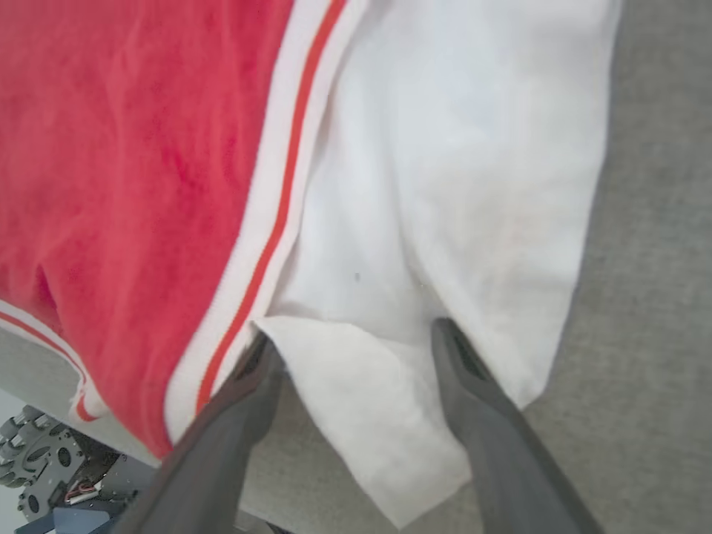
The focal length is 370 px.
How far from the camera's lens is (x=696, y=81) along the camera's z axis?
7.9cm

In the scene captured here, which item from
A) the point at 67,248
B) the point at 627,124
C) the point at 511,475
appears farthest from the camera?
the point at 67,248

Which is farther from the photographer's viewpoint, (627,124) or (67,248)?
(67,248)

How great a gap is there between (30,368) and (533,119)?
23.6cm

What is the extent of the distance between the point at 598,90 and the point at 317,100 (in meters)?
0.066

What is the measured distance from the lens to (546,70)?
80 mm

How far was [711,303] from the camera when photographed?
84mm

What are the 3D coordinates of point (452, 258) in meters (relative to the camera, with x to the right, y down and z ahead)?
(0.024, -0.002, 0.091)

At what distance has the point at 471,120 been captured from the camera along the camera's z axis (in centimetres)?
8.6

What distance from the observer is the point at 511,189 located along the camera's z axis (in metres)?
0.086

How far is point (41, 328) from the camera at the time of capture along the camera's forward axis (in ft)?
0.498

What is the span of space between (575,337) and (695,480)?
47 mm

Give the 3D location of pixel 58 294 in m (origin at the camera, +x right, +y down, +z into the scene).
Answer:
(-0.109, 0.010, 0.129)

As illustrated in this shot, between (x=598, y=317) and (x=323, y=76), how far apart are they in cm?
9.3

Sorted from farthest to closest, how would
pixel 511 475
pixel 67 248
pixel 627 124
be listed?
pixel 67 248 → pixel 627 124 → pixel 511 475

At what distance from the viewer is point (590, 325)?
9.2 centimetres

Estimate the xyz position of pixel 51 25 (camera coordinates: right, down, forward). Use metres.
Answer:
(-0.114, -0.091, 0.129)

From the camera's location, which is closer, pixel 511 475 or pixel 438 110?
pixel 511 475

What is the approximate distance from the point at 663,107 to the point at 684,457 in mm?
86

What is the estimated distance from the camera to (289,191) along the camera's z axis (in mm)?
97

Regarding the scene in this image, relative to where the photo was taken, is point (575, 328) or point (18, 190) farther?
point (18, 190)

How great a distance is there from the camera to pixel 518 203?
0.086 meters

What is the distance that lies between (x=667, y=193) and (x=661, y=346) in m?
0.037
